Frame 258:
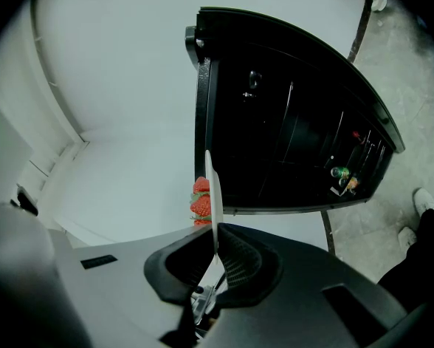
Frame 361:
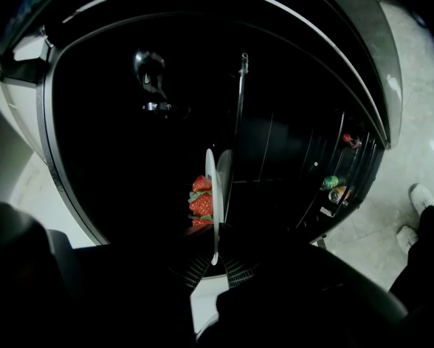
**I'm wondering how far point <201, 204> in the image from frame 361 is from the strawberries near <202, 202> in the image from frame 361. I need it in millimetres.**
About 4 mm, straight-line.

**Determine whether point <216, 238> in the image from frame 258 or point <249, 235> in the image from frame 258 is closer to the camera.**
Point <249, 235> in the image from frame 258 is closest.

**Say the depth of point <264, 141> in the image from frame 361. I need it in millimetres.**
I'd estimate 354 mm.

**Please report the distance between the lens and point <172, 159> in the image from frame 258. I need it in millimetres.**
859 mm.

